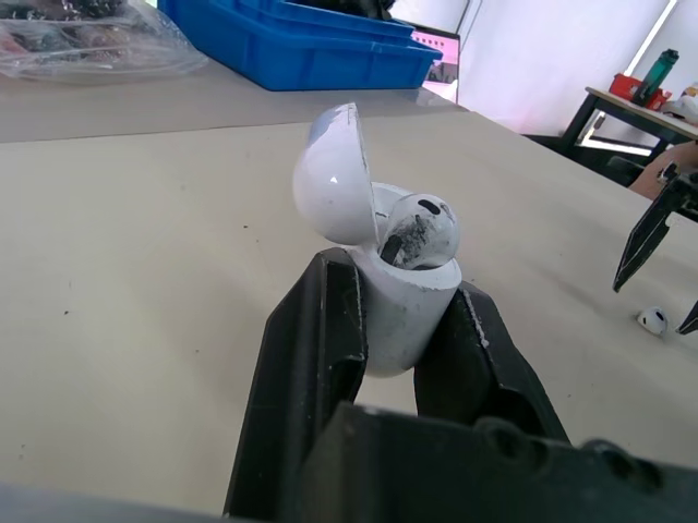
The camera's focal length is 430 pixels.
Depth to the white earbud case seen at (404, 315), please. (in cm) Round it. I'd say 7 centimetres.
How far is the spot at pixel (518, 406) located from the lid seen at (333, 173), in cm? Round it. It comes to 4 centimetres.
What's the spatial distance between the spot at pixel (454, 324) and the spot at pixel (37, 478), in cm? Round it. That's roughly 11 centimetres.
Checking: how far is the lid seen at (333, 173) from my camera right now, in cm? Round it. It's roughly 7 centimetres from the lens.
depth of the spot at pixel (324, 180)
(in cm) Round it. 7 centimetres.
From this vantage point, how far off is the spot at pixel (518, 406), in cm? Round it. About 6 centimetres from the camera.
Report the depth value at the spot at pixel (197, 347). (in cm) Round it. Around 15 centimetres.
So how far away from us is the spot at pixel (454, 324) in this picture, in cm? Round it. Somewhere near 7 centimetres.
